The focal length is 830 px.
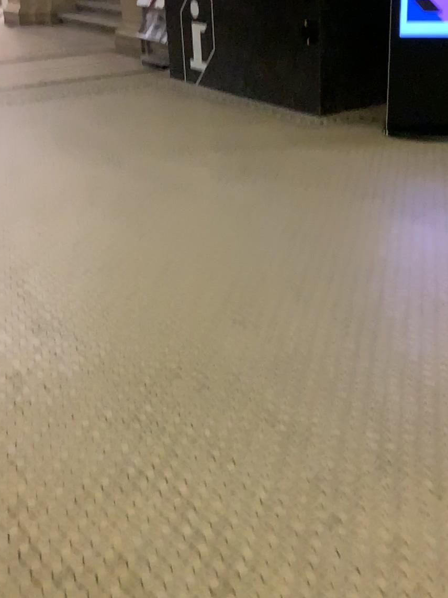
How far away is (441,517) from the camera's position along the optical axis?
2128mm

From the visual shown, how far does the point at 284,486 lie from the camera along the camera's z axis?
229cm

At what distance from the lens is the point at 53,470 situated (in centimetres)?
241

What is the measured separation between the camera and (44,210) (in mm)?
4583

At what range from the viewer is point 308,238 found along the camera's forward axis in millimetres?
4039

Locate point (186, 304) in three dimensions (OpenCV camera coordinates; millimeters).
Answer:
(-152, 24, 3381)

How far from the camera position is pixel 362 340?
3.03 m

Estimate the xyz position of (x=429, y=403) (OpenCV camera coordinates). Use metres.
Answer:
(0.65, 0.33, 2.62)

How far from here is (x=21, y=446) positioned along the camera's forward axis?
2.53m

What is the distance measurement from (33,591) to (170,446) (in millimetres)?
639

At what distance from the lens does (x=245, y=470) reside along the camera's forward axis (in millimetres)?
2362

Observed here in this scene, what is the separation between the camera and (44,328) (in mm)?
3241

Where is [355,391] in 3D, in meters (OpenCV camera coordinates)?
(0.43, 0.30, 2.72)
